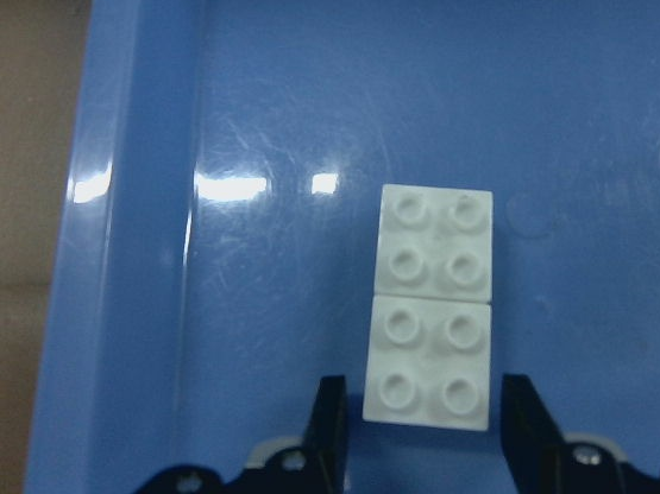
Query: wrist view, how much up or down to line the jaws with the block @ (429, 352)?
Result: Up 2.3 cm
